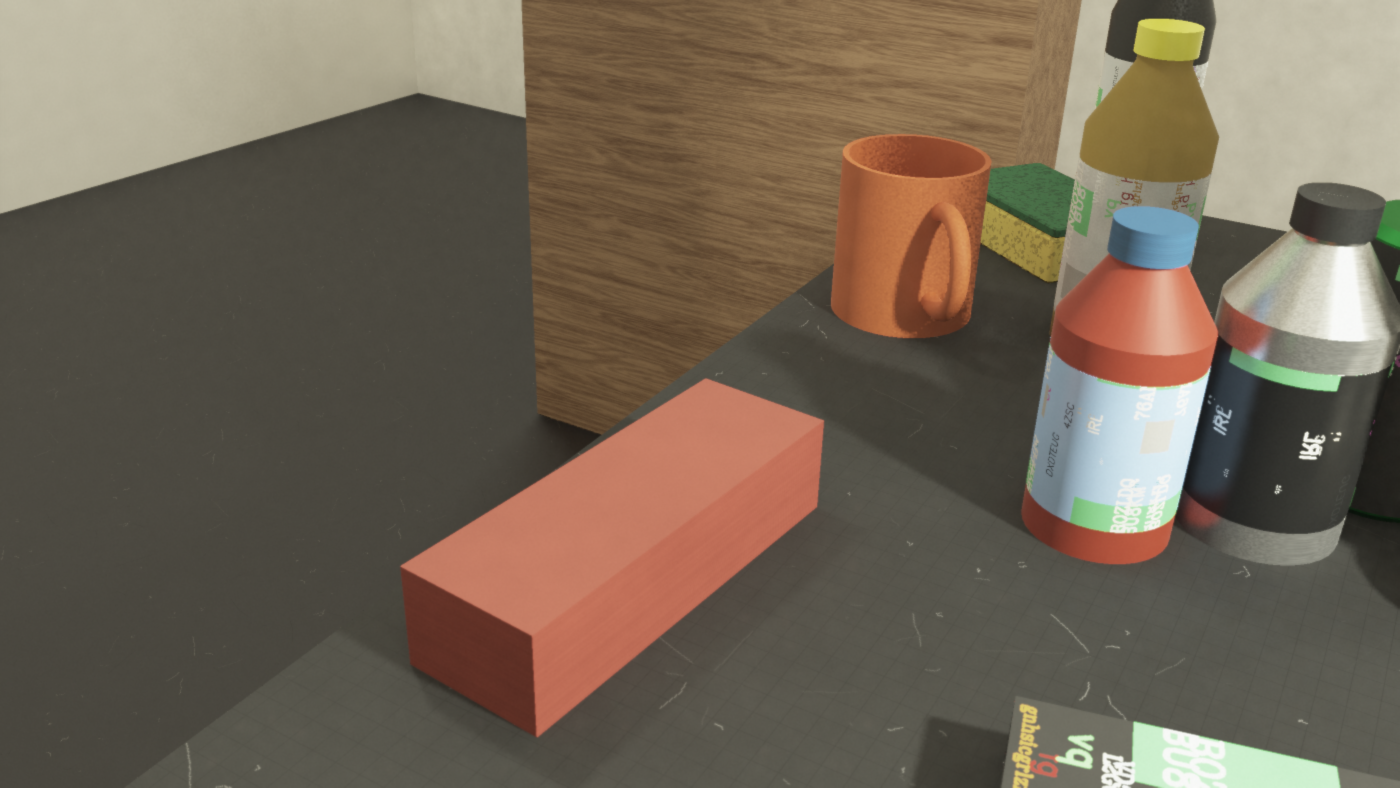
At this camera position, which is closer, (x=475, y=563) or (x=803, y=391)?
(x=475, y=563)

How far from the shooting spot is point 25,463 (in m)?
2.034

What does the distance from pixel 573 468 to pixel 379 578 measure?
4.548ft

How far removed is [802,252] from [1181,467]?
1.332 metres

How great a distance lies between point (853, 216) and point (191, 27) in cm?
304.6

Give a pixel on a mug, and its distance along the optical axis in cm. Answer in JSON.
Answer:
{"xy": [908, 234], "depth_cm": 66.1}

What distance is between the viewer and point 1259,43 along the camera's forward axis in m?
2.602

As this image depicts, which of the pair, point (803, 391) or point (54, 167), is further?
point (54, 167)

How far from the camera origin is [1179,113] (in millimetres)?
610

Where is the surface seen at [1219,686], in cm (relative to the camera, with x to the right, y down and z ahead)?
(18.0, 10.1, 44.7)

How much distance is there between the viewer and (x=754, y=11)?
170.1 centimetres

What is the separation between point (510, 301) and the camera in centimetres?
262.5

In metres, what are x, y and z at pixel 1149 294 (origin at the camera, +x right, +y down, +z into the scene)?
(0.163, -0.036, 0.468)

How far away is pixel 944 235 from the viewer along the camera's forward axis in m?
0.663

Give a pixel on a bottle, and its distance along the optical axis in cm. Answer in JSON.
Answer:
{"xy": [1294, 385], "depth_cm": 47.7}

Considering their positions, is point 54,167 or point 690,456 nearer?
point 690,456

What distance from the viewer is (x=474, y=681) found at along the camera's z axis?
0.426m

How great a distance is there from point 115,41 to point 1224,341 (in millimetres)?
3175

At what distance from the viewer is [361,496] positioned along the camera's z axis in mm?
1974
